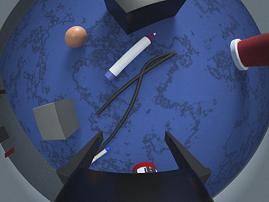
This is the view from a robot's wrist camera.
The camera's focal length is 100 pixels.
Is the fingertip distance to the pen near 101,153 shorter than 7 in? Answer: yes
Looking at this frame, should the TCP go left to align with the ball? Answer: yes
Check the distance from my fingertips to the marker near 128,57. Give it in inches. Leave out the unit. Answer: 4.5
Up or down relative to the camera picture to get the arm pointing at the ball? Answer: up
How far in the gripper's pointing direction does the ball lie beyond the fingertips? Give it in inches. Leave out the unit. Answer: 0.7
